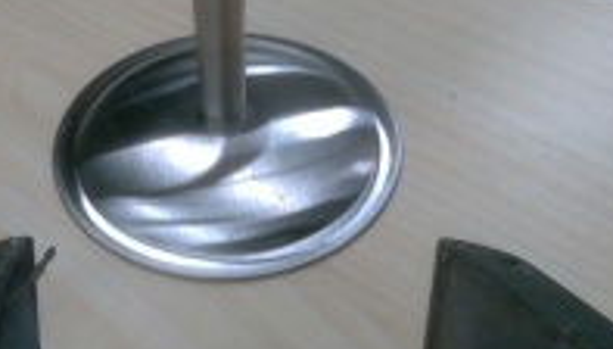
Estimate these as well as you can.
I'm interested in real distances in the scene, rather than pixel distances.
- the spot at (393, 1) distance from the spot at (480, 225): 5.9 inches.
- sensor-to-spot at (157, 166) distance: 11.0 inches.
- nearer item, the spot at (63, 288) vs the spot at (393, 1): The spot at (63, 288).
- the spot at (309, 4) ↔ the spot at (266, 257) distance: 6.5 inches.
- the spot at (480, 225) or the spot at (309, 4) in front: The spot at (480, 225).
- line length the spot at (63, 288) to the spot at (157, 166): 2.6 inches.
